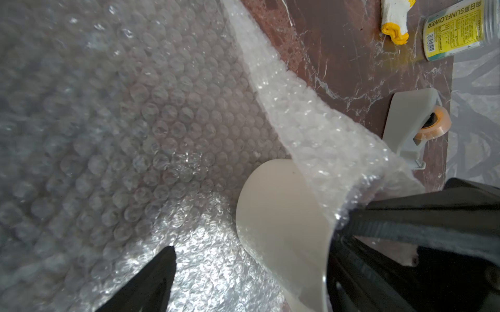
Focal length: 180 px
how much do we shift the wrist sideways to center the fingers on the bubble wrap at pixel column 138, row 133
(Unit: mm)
68 mm left.

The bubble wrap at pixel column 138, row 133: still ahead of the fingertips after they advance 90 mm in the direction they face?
No.

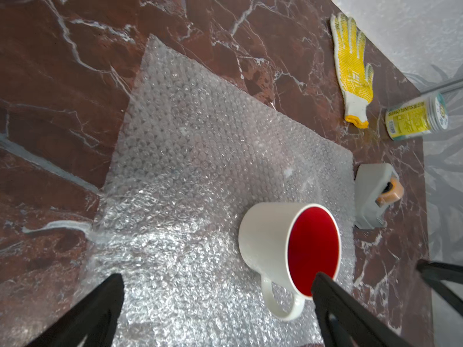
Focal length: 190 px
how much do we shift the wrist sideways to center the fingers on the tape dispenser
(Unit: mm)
297 mm right.

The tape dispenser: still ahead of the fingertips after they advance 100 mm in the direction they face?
Yes.

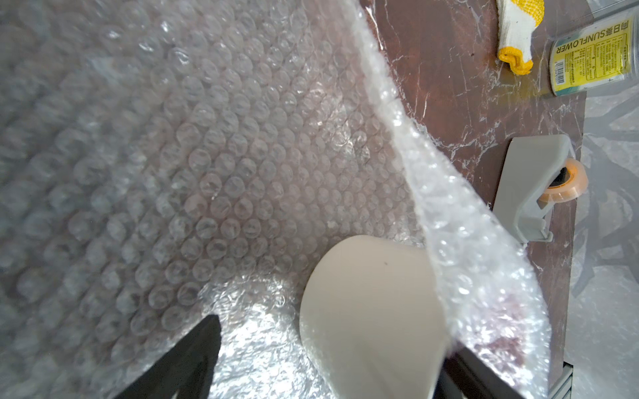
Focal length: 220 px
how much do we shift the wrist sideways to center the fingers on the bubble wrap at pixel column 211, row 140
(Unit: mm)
50 mm left.

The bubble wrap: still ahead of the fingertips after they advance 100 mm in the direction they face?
No.

